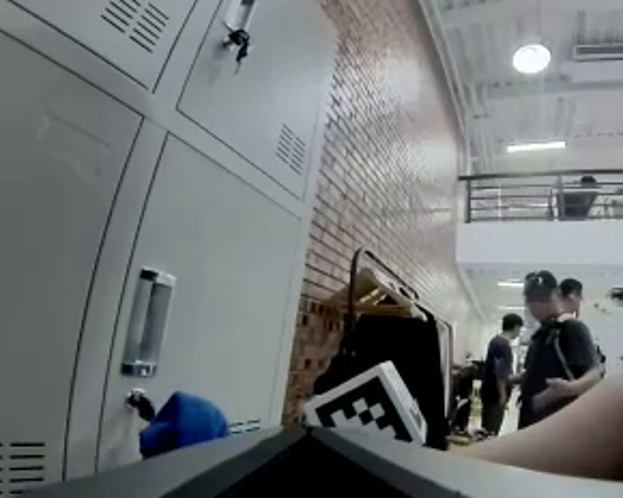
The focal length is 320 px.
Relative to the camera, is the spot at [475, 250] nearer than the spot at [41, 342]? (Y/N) N
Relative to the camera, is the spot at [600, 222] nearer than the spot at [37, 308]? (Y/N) N
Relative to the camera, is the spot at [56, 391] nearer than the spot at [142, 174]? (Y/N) Y
